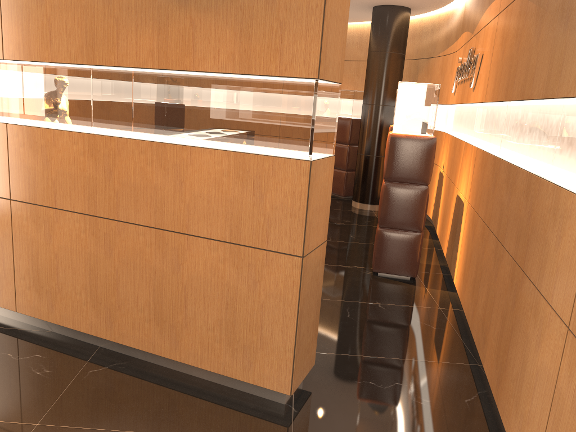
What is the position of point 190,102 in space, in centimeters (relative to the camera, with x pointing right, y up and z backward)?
(-54, 63, -275)

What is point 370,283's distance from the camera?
505cm

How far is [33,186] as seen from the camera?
3308mm

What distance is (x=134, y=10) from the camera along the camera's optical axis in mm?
2771

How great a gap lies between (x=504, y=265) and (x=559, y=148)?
3.19ft

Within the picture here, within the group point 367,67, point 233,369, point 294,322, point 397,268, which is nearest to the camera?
point 294,322

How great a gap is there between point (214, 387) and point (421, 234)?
2875 mm

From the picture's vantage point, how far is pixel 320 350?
11.8 ft

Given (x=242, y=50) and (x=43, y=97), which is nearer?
(x=242, y=50)

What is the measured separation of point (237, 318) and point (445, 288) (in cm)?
291

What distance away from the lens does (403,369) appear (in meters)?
3.43

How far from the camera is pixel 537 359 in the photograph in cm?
232

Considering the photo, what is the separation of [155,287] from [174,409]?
73 centimetres

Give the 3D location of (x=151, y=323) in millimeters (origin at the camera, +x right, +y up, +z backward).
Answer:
(-858, -677, -3137)

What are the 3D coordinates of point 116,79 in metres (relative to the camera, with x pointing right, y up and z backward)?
(-1.00, 0.80, -2.91)

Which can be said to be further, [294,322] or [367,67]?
[367,67]

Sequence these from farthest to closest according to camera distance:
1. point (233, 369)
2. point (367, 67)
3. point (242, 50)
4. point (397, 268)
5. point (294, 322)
point (367, 67), point (397, 268), point (233, 369), point (294, 322), point (242, 50)

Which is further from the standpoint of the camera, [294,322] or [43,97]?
[43,97]

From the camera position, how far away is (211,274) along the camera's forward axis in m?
2.90

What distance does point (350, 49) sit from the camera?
10.0 m

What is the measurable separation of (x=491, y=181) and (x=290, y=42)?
211cm

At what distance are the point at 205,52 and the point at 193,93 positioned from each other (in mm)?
227

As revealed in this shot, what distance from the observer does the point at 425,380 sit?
3314mm
